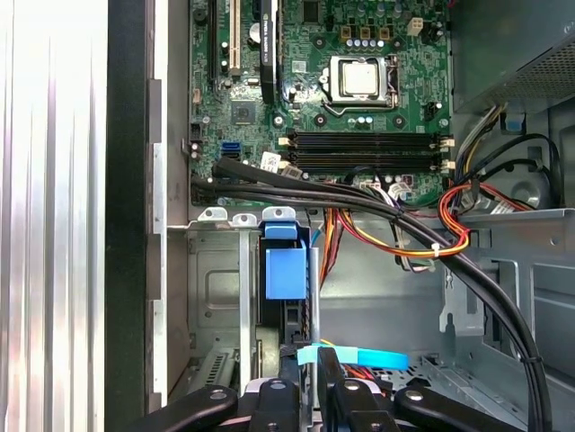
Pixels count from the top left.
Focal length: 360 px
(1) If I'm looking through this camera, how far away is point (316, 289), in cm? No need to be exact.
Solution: about 20 centimetres
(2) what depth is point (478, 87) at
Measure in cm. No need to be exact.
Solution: about 31 centimetres
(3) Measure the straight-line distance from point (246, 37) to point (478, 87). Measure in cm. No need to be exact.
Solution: about 21 centimetres
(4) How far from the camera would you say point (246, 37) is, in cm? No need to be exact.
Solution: about 33 centimetres
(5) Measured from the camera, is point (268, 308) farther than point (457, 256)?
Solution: no
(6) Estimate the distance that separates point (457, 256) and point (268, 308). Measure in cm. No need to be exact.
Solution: about 15 centimetres
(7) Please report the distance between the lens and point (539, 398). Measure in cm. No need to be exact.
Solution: about 21 centimetres
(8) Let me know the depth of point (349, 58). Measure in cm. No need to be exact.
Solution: about 33 centimetres
